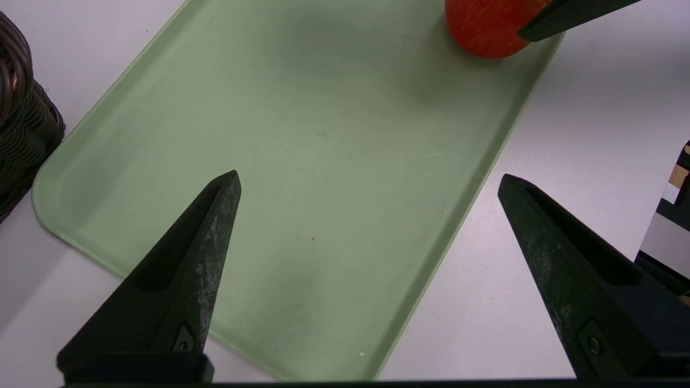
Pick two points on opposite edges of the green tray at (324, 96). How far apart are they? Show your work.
True span ~ 27.3 cm
Edge pixels: (140, 55), (457, 229)
Span in the image = sqrt((457 - 140)**2 + (229 - 55)**2) = 362 px
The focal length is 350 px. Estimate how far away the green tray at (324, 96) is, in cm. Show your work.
Depth = focal length * true span / span in the image = 350 * 27.3 / 362 = 26.4 cm
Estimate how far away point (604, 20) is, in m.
0.314
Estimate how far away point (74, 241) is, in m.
0.233
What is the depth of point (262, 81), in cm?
27.2
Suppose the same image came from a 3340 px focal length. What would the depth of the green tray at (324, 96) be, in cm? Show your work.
Depth = focal length * true span / span in the image = 3340 * 27.3 / 362 = 251.9 cm
